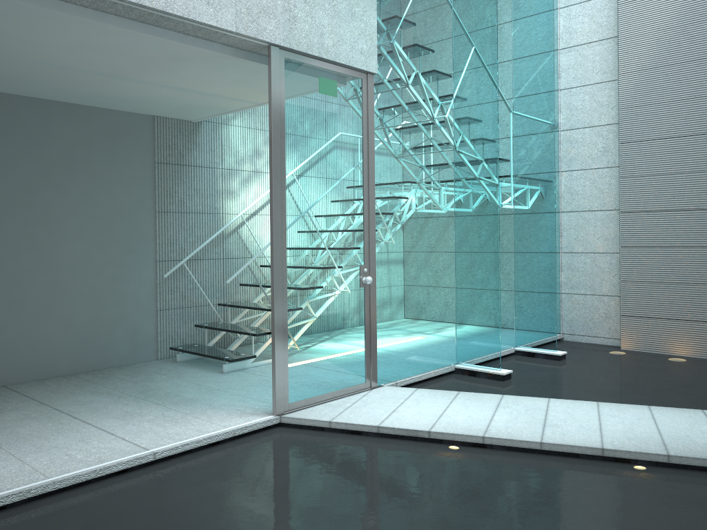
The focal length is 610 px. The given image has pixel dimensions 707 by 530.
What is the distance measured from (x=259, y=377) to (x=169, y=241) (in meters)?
1.50

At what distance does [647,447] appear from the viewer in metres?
2.80

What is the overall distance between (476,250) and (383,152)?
43.1 inches

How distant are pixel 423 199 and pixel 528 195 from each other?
1352 millimetres

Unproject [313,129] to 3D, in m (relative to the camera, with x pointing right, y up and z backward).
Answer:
(-0.23, 0.67, -3.60)

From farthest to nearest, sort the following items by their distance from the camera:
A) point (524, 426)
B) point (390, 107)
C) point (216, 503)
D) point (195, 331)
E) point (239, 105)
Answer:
point (195, 331), point (239, 105), point (390, 107), point (524, 426), point (216, 503)

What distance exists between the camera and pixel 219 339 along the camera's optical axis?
17.9 ft

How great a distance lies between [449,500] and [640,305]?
3732 millimetres

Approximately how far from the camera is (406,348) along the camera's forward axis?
13.9 ft

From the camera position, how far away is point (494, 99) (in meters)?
4.45

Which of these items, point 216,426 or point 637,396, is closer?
point 216,426

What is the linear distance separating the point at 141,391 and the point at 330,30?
2569 mm

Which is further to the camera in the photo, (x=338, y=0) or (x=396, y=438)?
(x=338, y=0)

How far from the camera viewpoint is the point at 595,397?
3.92 m

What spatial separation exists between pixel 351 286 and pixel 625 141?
10.4ft

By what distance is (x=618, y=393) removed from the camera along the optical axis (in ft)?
13.2

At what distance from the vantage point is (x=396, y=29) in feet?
13.7

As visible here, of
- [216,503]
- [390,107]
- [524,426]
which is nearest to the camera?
[216,503]

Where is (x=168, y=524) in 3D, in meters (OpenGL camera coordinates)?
(-0.68, -1.02, -2.23)

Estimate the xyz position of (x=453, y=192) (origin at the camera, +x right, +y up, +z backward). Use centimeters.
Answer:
(76, 39, -468)

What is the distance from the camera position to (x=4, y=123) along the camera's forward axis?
418 centimetres

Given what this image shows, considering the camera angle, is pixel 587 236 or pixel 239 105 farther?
pixel 587 236

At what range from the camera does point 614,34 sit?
5.71 m
